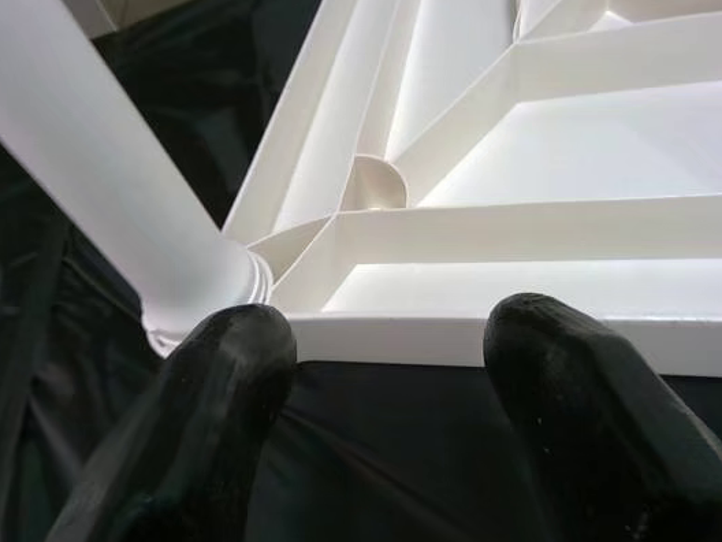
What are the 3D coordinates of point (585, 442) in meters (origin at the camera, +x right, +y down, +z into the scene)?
(0.027, 0.021, 0.068)

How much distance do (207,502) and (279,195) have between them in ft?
0.54

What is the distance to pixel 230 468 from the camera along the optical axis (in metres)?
0.07

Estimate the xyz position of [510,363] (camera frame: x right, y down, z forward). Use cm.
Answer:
(2.4, 1.5, 9.1)

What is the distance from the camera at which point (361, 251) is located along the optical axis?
0.619 ft

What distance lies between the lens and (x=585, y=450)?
6.8 centimetres

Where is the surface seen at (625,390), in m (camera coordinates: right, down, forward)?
(0.031, 0.014, 0.066)

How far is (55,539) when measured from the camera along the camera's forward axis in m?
0.06

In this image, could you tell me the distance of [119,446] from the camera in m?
0.06

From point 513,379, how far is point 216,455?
50 millimetres

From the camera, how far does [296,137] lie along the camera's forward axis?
9.13 inches

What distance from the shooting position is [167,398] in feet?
0.21

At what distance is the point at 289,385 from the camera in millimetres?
93

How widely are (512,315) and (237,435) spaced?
0.157 feet

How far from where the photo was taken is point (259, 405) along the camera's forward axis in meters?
0.08

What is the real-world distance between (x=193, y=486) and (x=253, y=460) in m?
0.02
